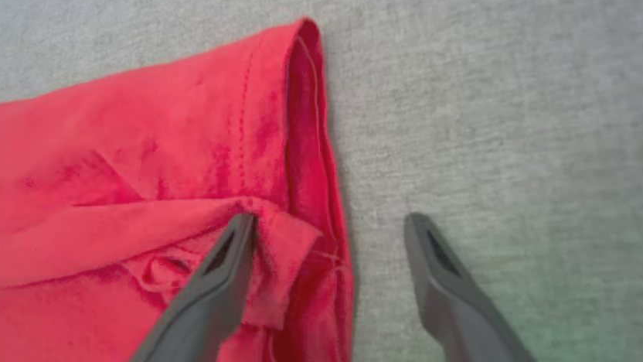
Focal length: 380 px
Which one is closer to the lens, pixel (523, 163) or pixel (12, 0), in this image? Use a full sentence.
Checking pixel (523, 163) against pixel (12, 0), the one with less depth is pixel (523, 163).
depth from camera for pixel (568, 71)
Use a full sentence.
The photo places pixel (568, 71) at a depth of 10.0 cm.
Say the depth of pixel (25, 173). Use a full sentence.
The range from the camera to pixel (25, 173) is 14.4 cm.
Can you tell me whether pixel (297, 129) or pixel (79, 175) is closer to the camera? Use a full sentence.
In the comparison between pixel (297, 129) and pixel (79, 175), the closer to the camera is pixel (297, 129).
